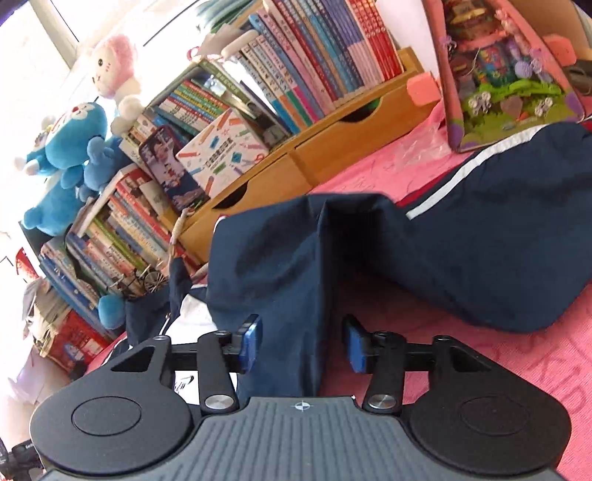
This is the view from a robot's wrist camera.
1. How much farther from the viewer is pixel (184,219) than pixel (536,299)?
33.3 centimeters
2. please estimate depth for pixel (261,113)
41.0 centimeters
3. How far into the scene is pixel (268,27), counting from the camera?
31.8 centimeters
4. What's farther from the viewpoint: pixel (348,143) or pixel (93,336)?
pixel (93,336)
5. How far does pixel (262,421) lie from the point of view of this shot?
5.0 centimeters
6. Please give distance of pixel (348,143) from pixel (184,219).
29.4 centimeters
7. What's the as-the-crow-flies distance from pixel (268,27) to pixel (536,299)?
46.2 centimeters
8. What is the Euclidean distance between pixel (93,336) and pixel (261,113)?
64.5 centimeters
